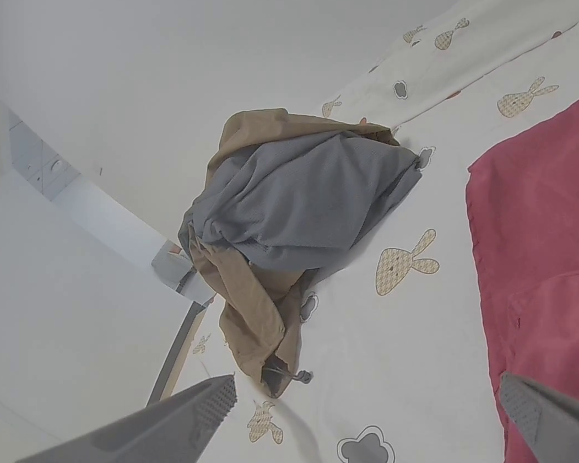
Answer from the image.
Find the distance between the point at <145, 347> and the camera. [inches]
about 101.0 in
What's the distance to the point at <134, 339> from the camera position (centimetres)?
about 256.4 cm
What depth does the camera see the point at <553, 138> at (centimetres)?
about 18.0 cm
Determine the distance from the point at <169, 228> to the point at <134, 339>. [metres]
about 1.378 m
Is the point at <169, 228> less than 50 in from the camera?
no
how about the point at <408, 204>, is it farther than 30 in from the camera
no
